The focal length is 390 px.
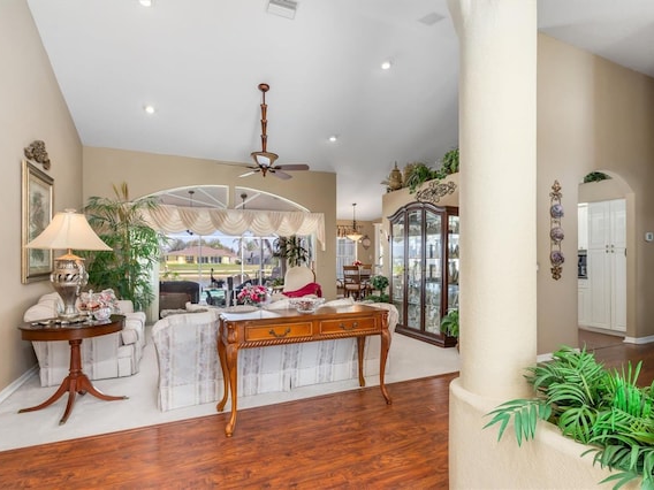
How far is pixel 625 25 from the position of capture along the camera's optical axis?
14.0ft

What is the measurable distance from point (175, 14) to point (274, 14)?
1.12 meters

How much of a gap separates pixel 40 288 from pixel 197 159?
3.64m

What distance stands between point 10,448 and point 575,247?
576 cm

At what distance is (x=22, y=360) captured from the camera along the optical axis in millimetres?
3999

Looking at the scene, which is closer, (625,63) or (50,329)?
(50,329)

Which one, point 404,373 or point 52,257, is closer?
point 404,373

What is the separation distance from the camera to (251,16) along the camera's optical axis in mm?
4525

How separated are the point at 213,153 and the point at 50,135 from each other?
9.05 ft

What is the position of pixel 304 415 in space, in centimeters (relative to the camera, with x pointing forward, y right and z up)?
(309, -18, -136)

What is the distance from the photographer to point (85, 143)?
6643 mm

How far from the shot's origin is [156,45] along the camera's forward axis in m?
4.85

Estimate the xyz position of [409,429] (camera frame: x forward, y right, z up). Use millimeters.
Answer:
(2833, 607, -1359)

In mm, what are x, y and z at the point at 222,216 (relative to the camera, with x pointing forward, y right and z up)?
(7766, -2077, 563)

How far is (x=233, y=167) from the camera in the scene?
7606mm

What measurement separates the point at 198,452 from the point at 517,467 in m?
1.94

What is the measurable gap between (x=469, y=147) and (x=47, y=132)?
206 inches

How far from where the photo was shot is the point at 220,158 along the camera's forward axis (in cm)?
750

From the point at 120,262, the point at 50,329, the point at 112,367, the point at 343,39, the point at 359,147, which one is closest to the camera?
the point at 50,329

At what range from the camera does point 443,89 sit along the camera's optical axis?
6.08 m

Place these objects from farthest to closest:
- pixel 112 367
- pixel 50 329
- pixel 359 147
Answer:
pixel 359 147, pixel 112 367, pixel 50 329

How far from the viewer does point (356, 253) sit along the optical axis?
13249mm

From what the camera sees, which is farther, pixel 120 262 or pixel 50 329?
pixel 120 262
